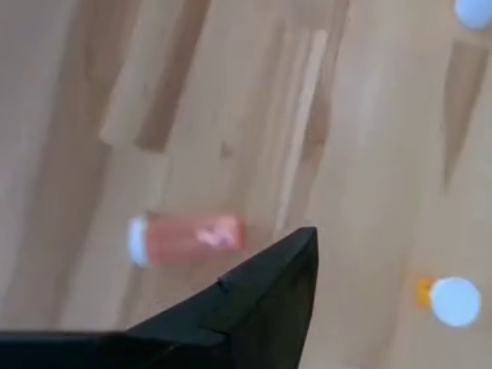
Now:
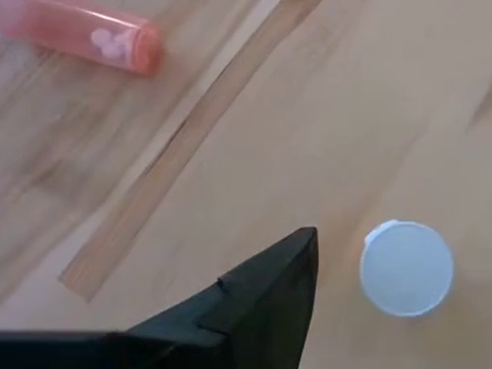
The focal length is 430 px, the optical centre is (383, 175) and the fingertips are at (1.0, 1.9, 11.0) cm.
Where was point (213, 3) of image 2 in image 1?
[259, 181]
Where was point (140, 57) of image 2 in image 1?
[237, 239]
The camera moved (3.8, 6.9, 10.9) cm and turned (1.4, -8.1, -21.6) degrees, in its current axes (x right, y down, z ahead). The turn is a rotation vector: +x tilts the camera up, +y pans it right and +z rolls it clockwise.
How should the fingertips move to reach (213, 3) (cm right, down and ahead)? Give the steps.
In image 1: (259, 181)
Lens distortion: small
With the camera's turn undone = (259, 181) rotated by (-1.4, 8.1, 21.6) degrees = (326, 157)
Disparity in y = 157 − 3 = 154 px
Pixels from centre = 157 − 175 = -18 px
Depth = (focal length × move down − pixels from centre × move ahead) ÷ disparity = (430 × 6.9 − (-18) × 10.9) ÷ 154 = (2967 − (-196.2)) ÷ 154 = 3163.2 ÷ 154 = 20.5 cm
Right of the camera = (x − centre x) × depth ÷ focal length = (213 − 383) × 20.5 ÷ 430 = -8.1 cm
Down from the camera = (y − centre y) × depth ÷ focal length = (3 − 175) × 20.5 ÷ 430 = -8.2 cm
Offset = (right, down, depth) − fingertips = (-8.1, -8.2, 20.5) − (1.0, 1.9, 11.0) = (-9.1, -10.1, 9.5) cm
Between the fingers? no
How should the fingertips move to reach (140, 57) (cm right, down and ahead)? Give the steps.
In image 1: (237, 239)
Lens distortion: small
With the camera's turn undone = (237, 239) rotated by (-1.4, 8.1, 21.6) degrees = (286, 202)
Disparity in x = 286 − 140 = 146 px
Pixels from centre = 286 − 383 = -97 px
Depth = (focal length × move right − pixels from centre × move ahead) ÷ disparity = (430 × 3.8 − (-97) × 10.9) ÷ 146 = (1634 − (-1057.3)) ÷ 146 = 2691.3 ÷ 146 = 18.4 cm
Right of the camera = (x − centre x) × depth ÷ focal length = (140 − 383) × 18.4 ÷ 430 = -10.4 cm
Down from the camera = (y − centre y) × depth ÷ focal length = (57 − 175) × 18.4 ÷ 430 = -5.0 cm
Offset = (right, down, depth) − fingertips = (-10.4, -5.0, 18.4) − (1.0, 1.9, 11.0) = (-11.4, -6.9, 7.4) cm
Between the fingers? no
